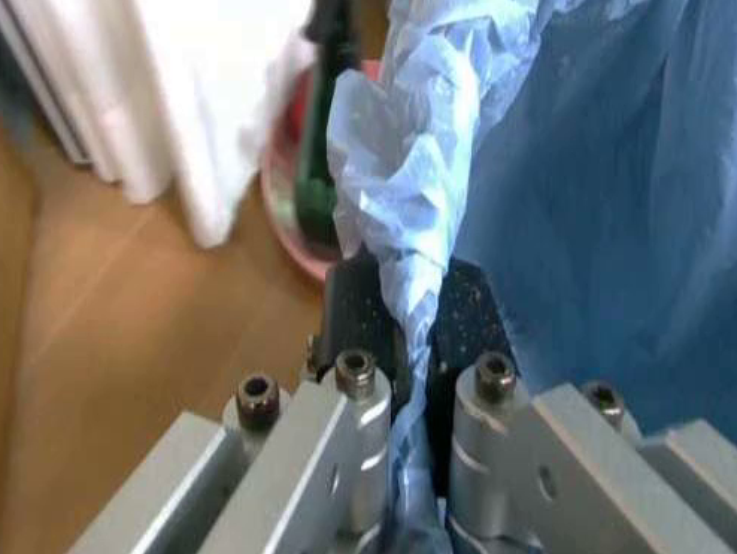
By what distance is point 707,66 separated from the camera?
170mm

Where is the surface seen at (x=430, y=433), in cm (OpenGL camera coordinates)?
(1.4, -2.6, -10.8)

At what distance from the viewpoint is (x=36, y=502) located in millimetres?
366

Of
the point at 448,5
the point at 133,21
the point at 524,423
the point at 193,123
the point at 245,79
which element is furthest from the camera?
the point at 245,79

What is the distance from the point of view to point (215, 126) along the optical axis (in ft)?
1.291

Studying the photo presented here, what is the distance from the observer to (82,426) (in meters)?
0.389

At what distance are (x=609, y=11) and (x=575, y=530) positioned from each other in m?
0.142

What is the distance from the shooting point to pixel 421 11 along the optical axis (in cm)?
12.0

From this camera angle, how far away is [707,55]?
0.169 metres

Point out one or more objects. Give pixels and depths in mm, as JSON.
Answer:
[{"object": "bag", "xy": [421, 173], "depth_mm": 108}]

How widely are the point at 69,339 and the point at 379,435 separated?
1.354 feet

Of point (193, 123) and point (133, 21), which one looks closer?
point (133, 21)

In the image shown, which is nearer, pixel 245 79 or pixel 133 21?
pixel 133 21

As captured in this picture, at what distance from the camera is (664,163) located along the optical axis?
0.193 m

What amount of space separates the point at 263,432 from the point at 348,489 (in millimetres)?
18

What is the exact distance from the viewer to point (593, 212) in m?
0.216

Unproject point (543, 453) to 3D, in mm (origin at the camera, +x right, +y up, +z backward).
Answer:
(28, -21, -80)

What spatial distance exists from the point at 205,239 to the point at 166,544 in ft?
1.294
